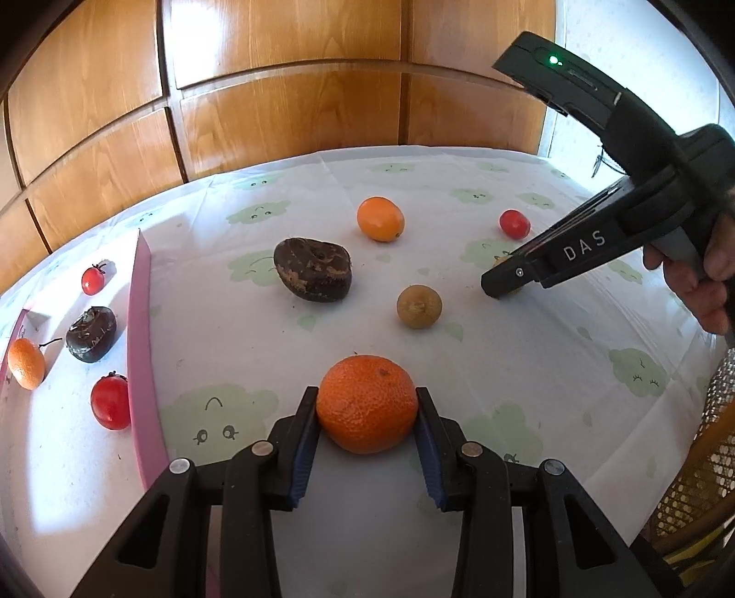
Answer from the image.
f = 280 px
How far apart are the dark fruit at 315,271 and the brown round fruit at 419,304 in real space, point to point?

0.058 m.

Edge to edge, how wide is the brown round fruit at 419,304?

0.024 m.

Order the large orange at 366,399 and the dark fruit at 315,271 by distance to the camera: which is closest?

The large orange.

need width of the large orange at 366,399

0.037 m.

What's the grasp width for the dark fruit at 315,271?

0.046 m.

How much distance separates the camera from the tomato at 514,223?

0.222 m.

